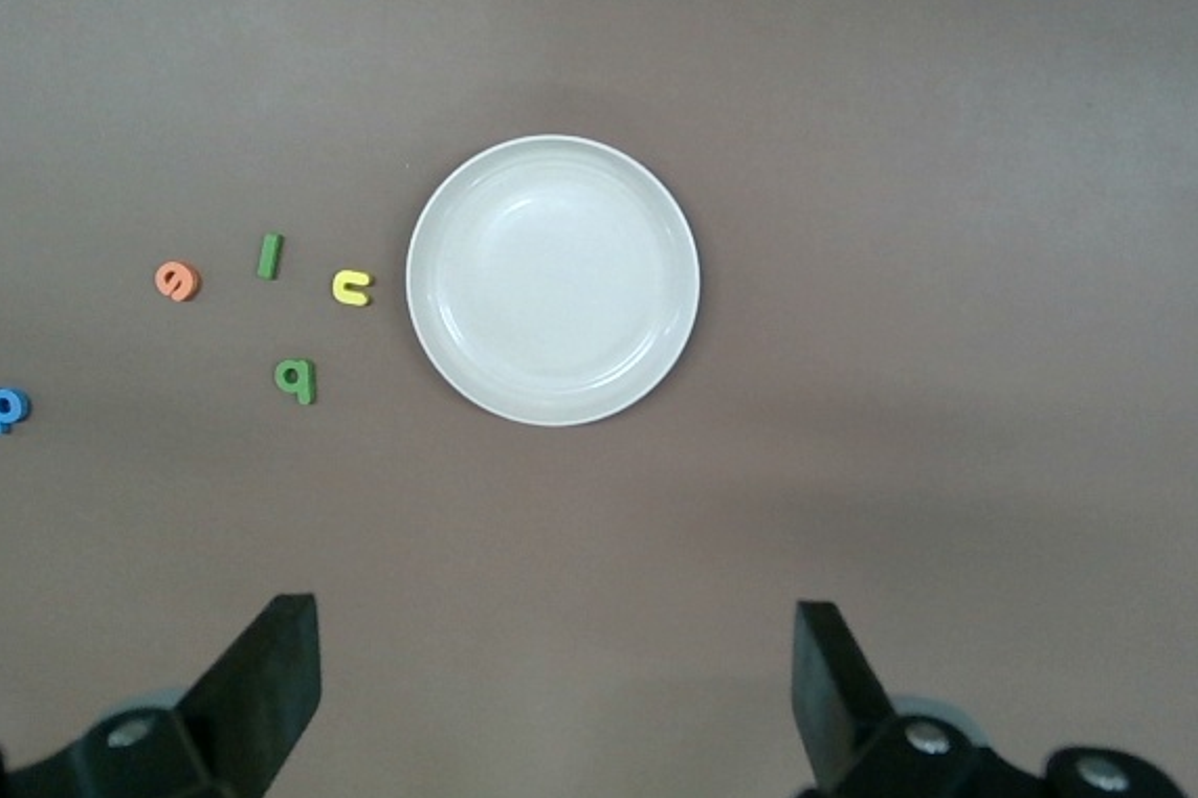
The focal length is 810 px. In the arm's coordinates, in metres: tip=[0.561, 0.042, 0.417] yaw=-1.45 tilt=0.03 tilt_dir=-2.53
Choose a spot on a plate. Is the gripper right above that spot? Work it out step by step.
Plate: at (553, 262)
Going straight down, the gripper lands at: (587, 325)
Offset right in the image ~ -0.023 m
Offset up in the image ~ 0.044 m
Image right, in the arm's axes = (cos(yaw), sin(yaw)) = (cos(-1.45), sin(-1.45)) = (0.121, -0.993)
Image up, in the arm's axes = (-sin(yaw), cos(yaw)) = (0.993, 0.121)
Move = offset right * image right + offset up * image up = -0.023 * (0.121, -0.993) + 0.044 * (0.993, 0.121) = (0.041, 0.028) m
Goal = tip + move = (0.561, 0.042) + (0.041, 0.028) = (0.602, 0.070) m
Length of the move = sqrt(0.041**2 + 0.028**2) = 0.050 m
Lined up (within 0.02 m)? 0.050 >= 0.02, so no
